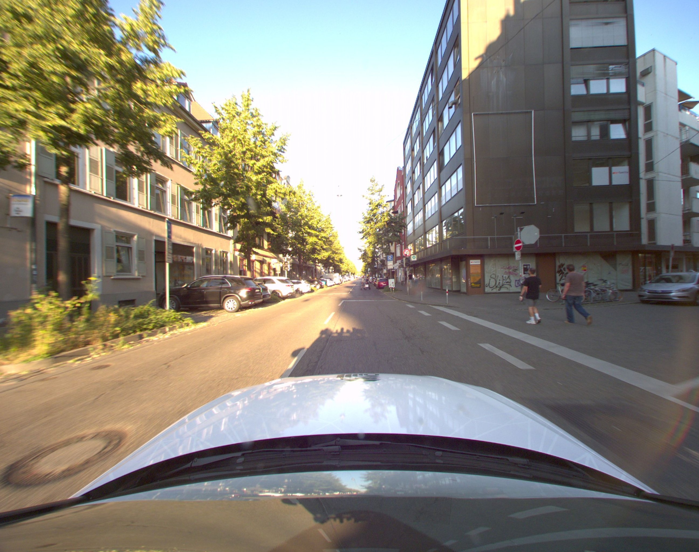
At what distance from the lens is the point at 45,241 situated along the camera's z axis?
1034 cm

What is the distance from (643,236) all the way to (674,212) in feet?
11.6

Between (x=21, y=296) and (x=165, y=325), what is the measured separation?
263 inches

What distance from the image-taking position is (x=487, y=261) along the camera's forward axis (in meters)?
18.0

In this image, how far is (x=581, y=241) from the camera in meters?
17.5

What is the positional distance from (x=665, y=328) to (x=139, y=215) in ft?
73.4

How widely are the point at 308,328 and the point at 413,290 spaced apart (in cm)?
1978

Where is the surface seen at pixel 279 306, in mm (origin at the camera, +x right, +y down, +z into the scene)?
(-4219, 1795, 14704)

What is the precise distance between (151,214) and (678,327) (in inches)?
910

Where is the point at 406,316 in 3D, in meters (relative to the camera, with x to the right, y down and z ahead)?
(1.96, 1.55, 9.78)

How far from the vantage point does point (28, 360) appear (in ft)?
15.6

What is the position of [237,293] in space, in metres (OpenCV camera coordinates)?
(-5.56, 0.88, 12.44)

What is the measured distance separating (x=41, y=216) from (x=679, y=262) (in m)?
40.0

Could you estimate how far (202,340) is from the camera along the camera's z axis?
6.71 metres

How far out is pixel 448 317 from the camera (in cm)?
939

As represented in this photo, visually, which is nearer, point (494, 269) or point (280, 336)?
point (280, 336)

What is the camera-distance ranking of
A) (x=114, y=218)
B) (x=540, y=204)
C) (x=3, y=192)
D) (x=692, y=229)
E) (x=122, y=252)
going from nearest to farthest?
(x=3, y=192), (x=114, y=218), (x=122, y=252), (x=540, y=204), (x=692, y=229)

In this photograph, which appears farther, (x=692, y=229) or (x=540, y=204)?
(x=692, y=229)

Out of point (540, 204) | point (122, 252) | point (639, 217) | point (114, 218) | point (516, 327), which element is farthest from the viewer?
point (639, 217)

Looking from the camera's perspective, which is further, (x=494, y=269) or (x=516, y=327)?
(x=494, y=269)

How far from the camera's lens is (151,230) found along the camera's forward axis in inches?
616

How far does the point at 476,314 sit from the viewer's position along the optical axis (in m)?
10.2

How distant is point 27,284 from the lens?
9.78 metres
